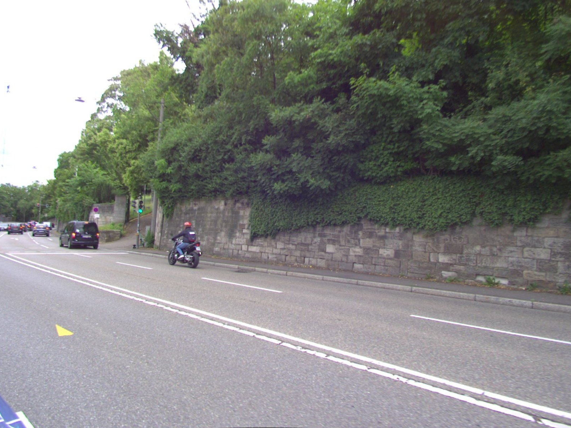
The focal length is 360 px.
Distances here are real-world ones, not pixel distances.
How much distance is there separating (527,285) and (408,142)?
4719 mm

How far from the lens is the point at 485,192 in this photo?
9850 mm

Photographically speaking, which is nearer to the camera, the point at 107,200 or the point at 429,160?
the point at 429,160

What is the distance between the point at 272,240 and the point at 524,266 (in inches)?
337

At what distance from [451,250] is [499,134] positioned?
10.7 feet

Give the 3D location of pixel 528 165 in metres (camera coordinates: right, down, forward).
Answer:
(5.84, -1.15, 8.91)

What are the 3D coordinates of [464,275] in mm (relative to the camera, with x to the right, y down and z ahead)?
(4890, 1640, 10036)

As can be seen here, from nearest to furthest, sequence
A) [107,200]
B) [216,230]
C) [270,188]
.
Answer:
[270,188] < [216,230] < [107,200]

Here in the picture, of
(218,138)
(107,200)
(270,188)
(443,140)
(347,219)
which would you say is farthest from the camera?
(107,200)

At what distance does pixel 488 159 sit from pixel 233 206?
1071 cm

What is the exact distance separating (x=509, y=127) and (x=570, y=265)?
3.43 meters

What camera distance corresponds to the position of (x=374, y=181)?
38.7ft

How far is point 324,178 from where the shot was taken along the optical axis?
12080 millimetres

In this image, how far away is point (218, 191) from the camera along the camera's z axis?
1761cm

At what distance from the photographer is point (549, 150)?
31.7 feet

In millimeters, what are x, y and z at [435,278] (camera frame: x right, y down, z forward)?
(4128, 1738, 10088)

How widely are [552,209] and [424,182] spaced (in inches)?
120

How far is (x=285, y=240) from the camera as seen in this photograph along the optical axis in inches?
561

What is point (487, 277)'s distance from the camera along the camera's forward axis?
965 cm

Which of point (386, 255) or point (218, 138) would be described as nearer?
point (386, 255)

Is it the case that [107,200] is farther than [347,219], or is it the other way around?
[107,200]

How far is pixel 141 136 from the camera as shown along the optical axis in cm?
3237

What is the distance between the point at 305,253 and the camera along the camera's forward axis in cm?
1362
